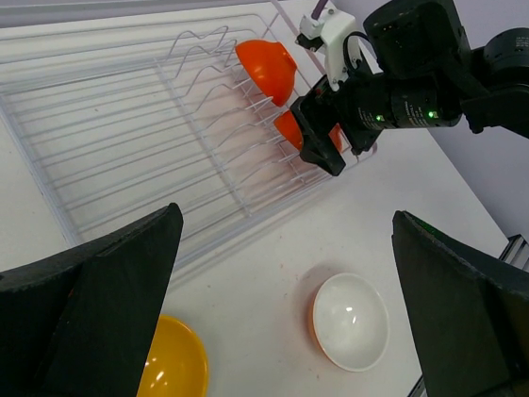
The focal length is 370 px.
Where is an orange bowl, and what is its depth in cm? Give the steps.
Position in the image: (267, 61)
Edges: (252, 39), (290, 94)
Size in the image = sqrt((290 - 252)^2 + (94 - 39)^2) = 67 px
Physical size: about 9.6 cm
Distance from the camera = focal length * physical size / size in the image = 370 * 9.6 / 67 = 53.0 cm
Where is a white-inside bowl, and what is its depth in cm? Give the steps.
Position in the image: (351, 323)
Edges: (312, 322), (388, 322)
Size in the image = 388 - 312 = 76 px
Physical size: about 10.2 cm
Distance from the camera = focal length * physical size / size in the image = 370 * 10.2 / 76 = 49.7 cm
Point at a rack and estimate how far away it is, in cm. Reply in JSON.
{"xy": [133, 114], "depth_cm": 49.8}
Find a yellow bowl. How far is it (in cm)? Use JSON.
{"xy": [174, 372], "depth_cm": 36.2}
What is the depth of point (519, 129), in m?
0.312
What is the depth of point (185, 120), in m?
0.534
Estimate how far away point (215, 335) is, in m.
0.426
